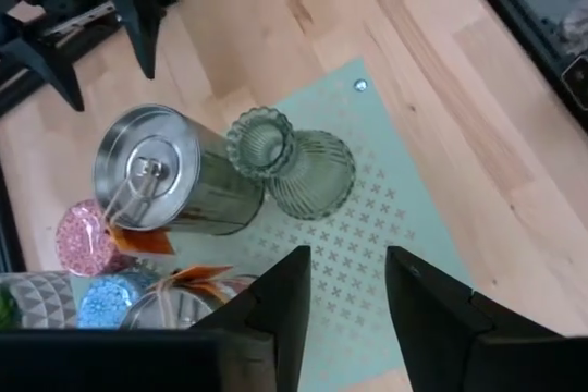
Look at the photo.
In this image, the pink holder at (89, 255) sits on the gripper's left.
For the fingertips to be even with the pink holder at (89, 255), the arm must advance 14 centimetres.
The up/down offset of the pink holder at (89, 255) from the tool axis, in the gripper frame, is 8 centimetres down.
